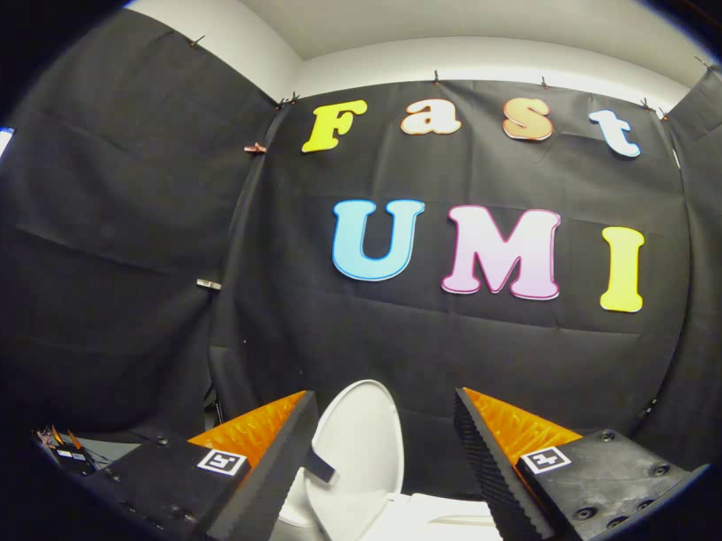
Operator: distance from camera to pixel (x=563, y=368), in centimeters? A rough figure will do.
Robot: 62 cm
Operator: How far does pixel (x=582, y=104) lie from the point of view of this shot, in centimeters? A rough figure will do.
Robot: 74 cm
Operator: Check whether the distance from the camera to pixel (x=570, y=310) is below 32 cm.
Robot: nope
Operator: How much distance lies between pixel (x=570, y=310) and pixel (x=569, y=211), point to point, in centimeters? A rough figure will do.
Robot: 35 cm
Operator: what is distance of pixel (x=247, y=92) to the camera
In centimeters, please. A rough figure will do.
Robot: 122 cm
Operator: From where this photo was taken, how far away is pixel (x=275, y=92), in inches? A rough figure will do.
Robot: 84 in
